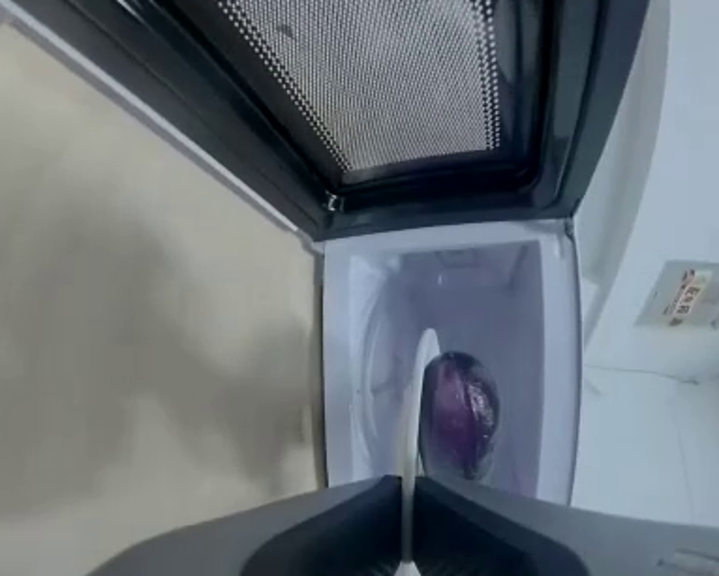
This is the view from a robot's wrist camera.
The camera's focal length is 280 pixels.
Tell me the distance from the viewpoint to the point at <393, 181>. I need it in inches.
It's 8.4 inches away.
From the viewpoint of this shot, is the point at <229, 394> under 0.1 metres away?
no
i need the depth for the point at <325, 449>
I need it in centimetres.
Approximately 28.0 centimetres.
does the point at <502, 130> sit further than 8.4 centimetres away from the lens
yes
